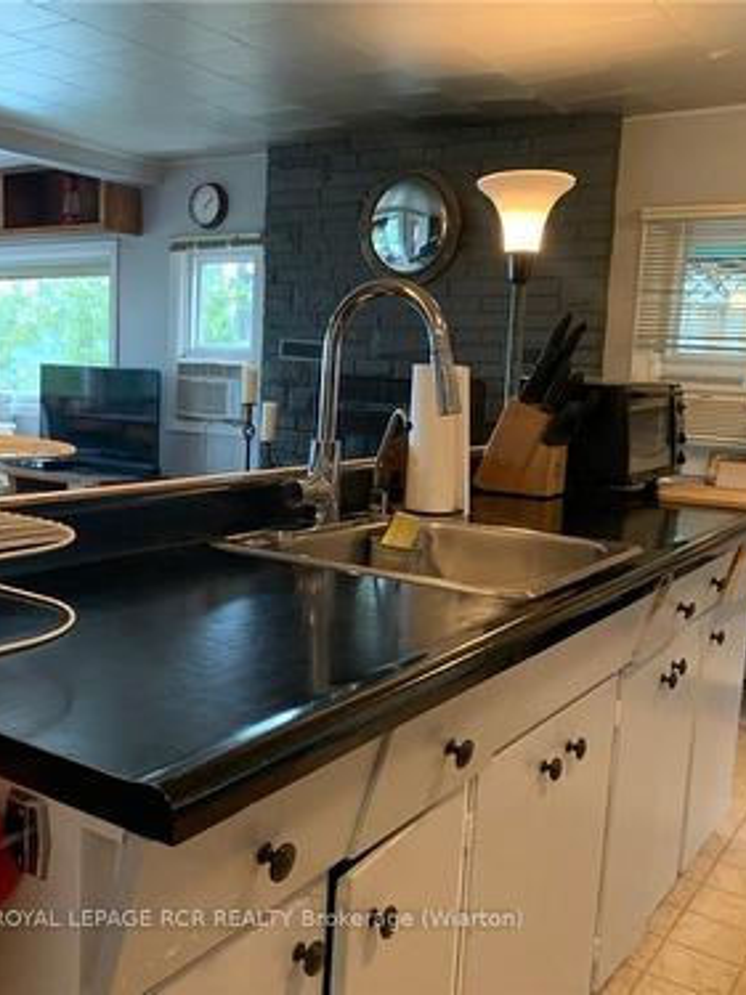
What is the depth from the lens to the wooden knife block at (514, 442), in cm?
235.4
